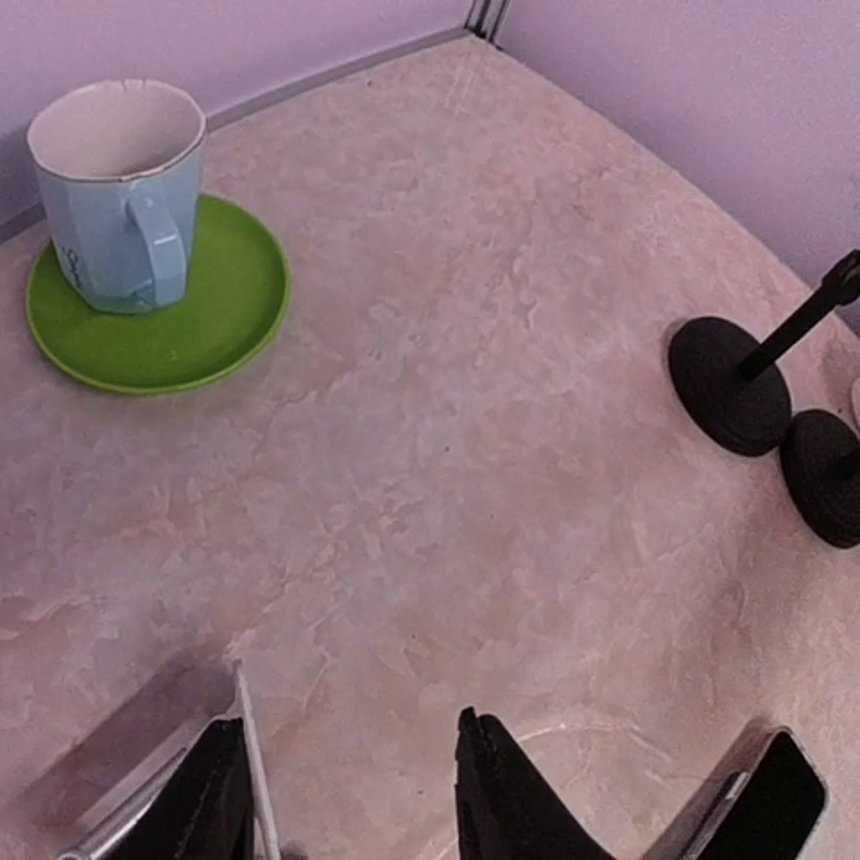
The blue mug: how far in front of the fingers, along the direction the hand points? Roughly 262 millimeters
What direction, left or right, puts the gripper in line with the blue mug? Left
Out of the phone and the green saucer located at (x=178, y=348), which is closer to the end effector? The green saucer
